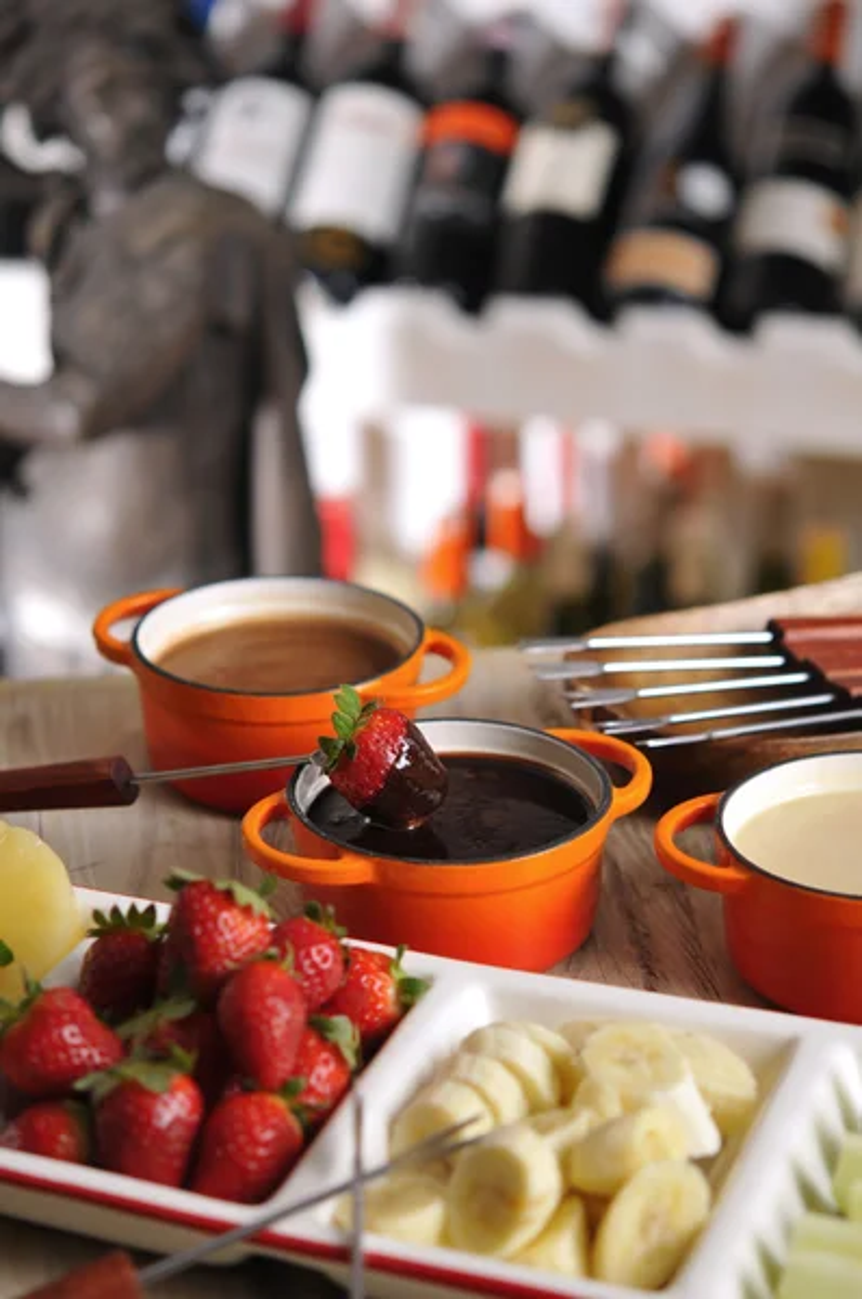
Query: dist the melted chocolate in pot at 468,815 to the bottle with red label at 462,185?
a: 0.30 meters b: 0.65 meters c: 0.97 meters d: 0.44 meters
Result: c
Query: 0.04 meters: is the wine bottle at 683,202 wider than that?
a: Yes b: No
Result: a
Query: Would you mind estimating how wide the bottle with red label at 462,185 is?
a: 0.10 meters b: 0.04 meters c: 0.06 meters d: 0.03 meters
Result: c
Query: Guess the length of the melted chocolate in pot at 468,815.
a: 0.06 meters b: 0.03 meters c: 0.01 meters d: 0.11 meters
Result: d
